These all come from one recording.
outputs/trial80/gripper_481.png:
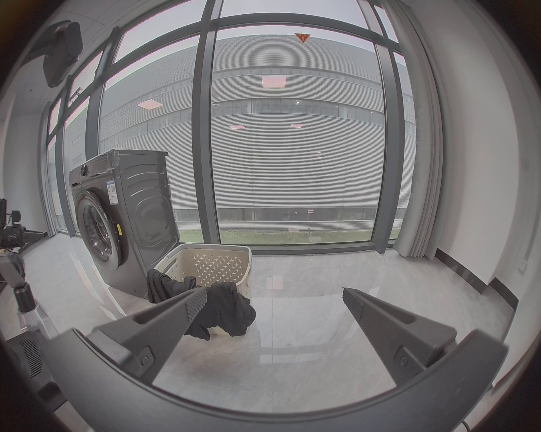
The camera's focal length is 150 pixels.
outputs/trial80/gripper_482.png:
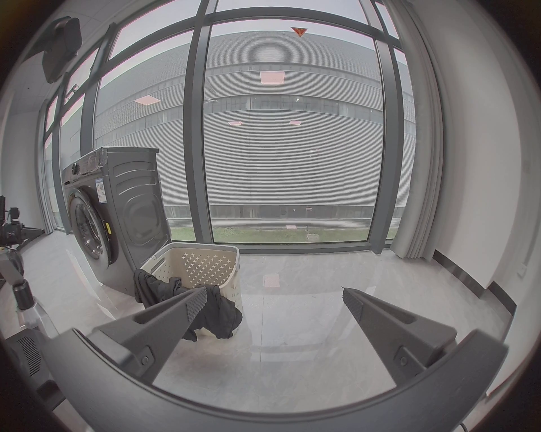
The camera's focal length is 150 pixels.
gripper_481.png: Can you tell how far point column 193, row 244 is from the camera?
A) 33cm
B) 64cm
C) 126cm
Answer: B)
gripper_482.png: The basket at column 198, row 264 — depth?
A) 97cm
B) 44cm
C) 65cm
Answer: C)
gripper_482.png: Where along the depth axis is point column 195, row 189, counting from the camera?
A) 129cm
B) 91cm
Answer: B)
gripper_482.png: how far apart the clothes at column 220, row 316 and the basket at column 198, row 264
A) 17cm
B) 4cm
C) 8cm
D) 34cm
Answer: D)
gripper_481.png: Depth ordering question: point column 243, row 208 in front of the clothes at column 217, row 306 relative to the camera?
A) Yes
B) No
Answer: B)
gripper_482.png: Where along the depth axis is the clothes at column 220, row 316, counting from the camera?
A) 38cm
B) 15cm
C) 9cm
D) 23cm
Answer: A)
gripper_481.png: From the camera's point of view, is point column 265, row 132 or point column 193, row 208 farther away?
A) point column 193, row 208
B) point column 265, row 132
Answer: A)
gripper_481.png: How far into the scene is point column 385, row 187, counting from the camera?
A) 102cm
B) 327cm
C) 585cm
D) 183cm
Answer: A)
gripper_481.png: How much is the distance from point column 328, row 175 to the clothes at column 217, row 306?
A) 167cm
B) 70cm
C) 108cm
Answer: C)
